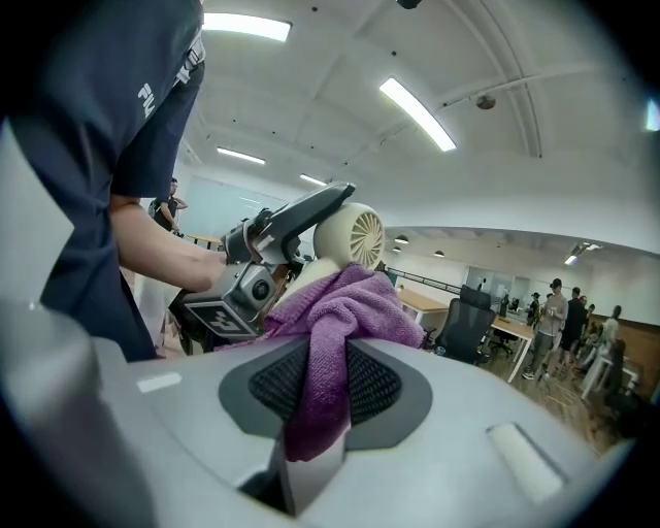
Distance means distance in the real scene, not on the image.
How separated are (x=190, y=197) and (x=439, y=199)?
6.458 m

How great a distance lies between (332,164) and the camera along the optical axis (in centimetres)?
408.9

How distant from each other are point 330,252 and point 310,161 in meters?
4.885

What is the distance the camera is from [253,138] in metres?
3.291

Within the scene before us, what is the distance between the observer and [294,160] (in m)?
4.167

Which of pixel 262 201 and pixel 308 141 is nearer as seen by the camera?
pixel 308 141

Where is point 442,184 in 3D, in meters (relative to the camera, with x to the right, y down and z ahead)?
(2.300, -1.513, 2.614)

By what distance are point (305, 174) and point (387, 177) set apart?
233.9cm

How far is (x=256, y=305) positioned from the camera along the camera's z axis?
0.387ft

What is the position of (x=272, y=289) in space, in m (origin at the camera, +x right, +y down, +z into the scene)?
(-0.051, 0.028, 0.131)

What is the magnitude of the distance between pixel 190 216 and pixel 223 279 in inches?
215.73

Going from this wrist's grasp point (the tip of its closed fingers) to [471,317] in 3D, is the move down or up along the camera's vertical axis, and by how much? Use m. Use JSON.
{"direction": "down", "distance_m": 0.568}

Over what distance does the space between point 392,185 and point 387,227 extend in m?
1.230

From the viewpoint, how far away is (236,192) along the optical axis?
4132 millimetres

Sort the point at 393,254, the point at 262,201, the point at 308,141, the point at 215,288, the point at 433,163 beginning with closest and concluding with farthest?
1. the point at 215,288
2. the point at 433,163
3. the point at 308,141
4. the point at 262,201
5. the point at 393,254

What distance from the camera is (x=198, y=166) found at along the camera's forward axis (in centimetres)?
348.7

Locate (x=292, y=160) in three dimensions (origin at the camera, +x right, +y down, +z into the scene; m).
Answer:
(-1.147, -2.921, 4.158)

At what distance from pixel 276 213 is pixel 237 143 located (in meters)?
5.377

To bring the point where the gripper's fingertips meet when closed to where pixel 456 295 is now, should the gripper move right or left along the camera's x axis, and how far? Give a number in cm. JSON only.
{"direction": "right", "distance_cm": 200.3}

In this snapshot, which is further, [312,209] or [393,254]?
[393,254]

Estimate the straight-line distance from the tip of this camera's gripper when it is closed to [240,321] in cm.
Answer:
6.4

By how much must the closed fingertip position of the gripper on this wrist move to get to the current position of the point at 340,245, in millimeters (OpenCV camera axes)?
(15, -63, 23)

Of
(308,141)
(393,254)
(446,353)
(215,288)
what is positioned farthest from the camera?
(393,254)

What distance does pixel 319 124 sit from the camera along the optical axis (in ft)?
8.859

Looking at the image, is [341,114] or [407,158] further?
[407,158]

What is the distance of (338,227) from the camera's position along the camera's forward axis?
0.423 ft

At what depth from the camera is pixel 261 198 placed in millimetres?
4467
